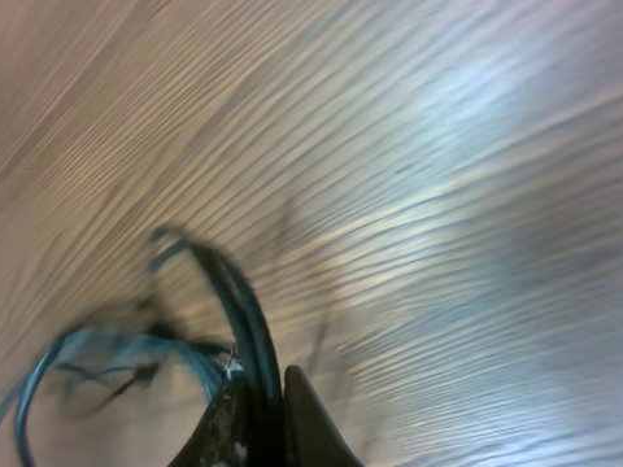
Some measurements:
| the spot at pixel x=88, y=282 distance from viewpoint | 15.3 inches |
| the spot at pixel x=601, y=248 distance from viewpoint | 8.9 inches |
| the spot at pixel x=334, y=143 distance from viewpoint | 10.6 inches |
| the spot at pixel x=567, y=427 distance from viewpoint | 9.9 inches |
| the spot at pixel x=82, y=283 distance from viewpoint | 15.5 inches |
